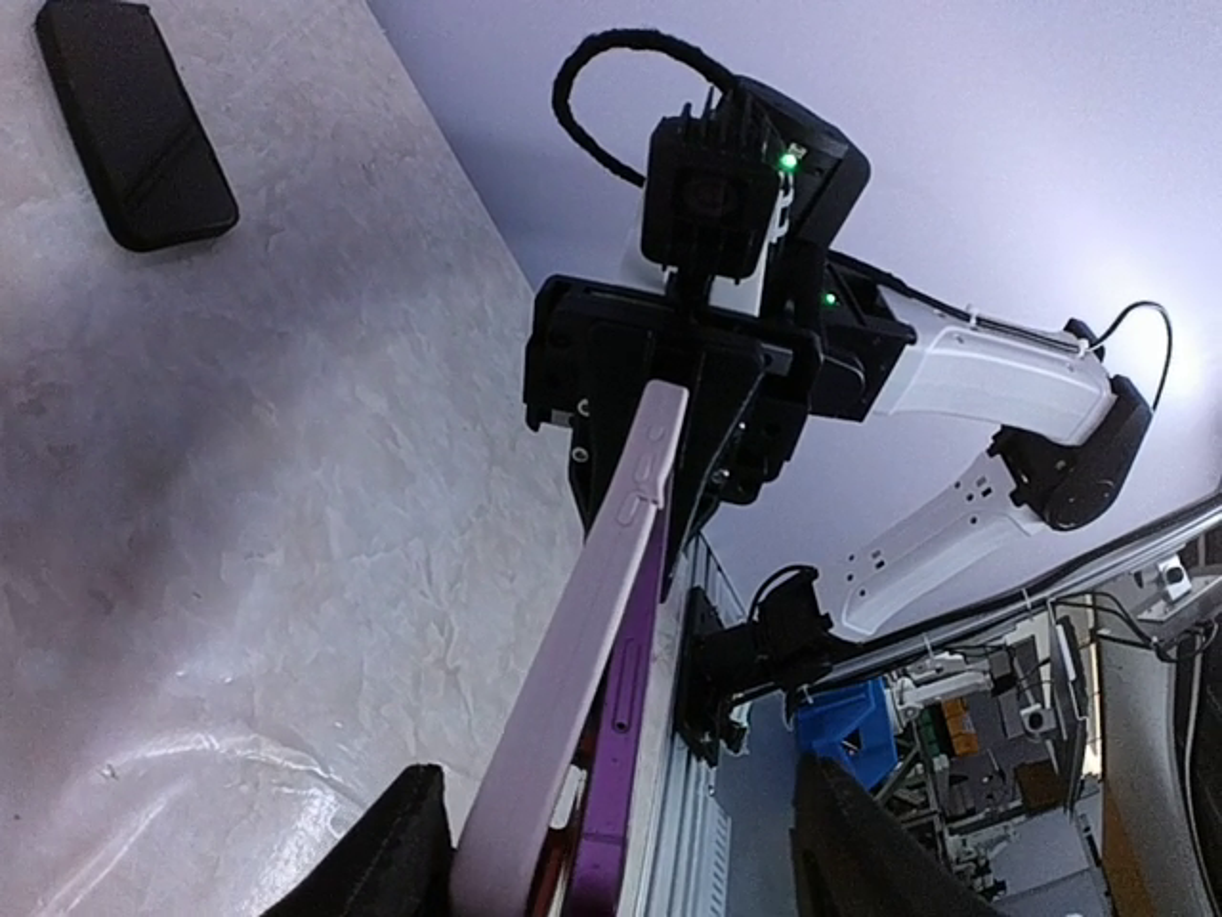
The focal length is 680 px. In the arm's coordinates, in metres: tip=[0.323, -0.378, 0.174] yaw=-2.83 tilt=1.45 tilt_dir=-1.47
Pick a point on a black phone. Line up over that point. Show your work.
Black phone: pixel (142, 144)
Where the gripper would land: (608, 796)
Error right in the picture ≈ -0.164 m
Error up in the picture ≈ 0.228 m
Picture right, in the arm's axes = (cos(yaw), sin(yaw)) = (cos(-2.83), sin(-2.83)) = (-0.952, -0.307)
Picture up, in the arm's axes = (-sin(yaw), cos(yaw)) = (0.307, -0.952)
Move = error right * picture right + error up * picture up = -0.164 * (-0.952, -0.307) + 0.228 * (0.307, -0.952) = (0.226, -0.167) m
New position = tip + move = (0.323, -0.378) + (0.226, -0.167) = (0.549, -0.545) m
Distance to move = sqrt(0.226^2 + (-0.167)^2) = 0.281 m
Already lined up (within 0.02 m)? 0.281 >= 0.02, so no
